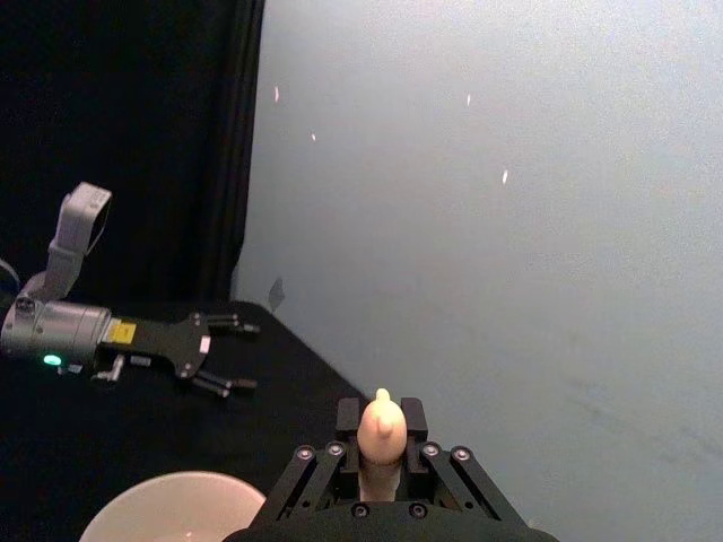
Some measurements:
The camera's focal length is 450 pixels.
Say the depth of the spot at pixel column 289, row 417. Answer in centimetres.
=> 59.3 cm.
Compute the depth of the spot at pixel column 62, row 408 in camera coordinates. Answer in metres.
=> 0.523 m.
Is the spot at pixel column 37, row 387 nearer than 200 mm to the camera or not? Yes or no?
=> No.
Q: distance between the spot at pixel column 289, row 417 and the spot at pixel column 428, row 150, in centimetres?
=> 40.1 cm.
